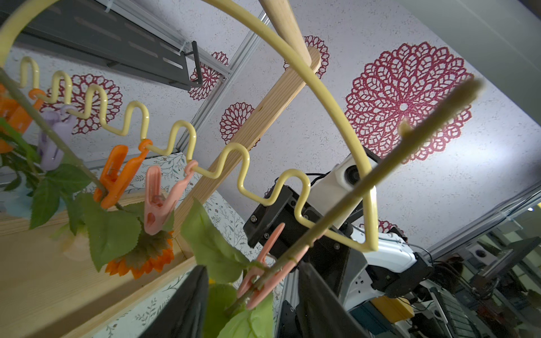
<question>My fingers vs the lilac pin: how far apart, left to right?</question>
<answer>left 20.9 cm</answer>
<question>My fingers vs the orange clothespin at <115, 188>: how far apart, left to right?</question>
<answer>left 11.6 cm</answer>
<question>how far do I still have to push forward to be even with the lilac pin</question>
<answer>11.5 cm</answer>
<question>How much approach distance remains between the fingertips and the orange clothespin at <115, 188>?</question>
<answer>6.9 cm</answer>
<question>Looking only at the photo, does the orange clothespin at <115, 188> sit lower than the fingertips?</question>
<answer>no</answer>
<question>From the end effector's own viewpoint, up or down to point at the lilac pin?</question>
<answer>up</answer>
